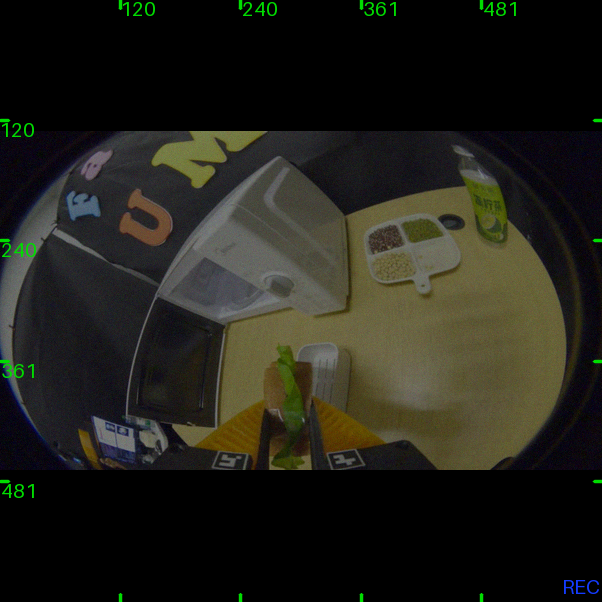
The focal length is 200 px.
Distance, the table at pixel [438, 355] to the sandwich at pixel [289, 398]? 0.205 m
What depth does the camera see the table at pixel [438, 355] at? 0.194 m
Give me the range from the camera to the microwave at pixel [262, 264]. 0.223 m
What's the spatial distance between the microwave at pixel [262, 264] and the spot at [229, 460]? 0.213 m
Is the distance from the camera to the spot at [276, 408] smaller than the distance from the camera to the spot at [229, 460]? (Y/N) N
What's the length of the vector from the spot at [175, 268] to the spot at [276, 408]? 0.311 m
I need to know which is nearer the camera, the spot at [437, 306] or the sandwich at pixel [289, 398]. the sandwich at pixel [289, 398]
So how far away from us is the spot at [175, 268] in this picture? 0.289 m
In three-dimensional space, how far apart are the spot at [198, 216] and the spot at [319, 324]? 0.642 m
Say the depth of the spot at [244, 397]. 0.370 m
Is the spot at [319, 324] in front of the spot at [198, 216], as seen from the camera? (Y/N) Y
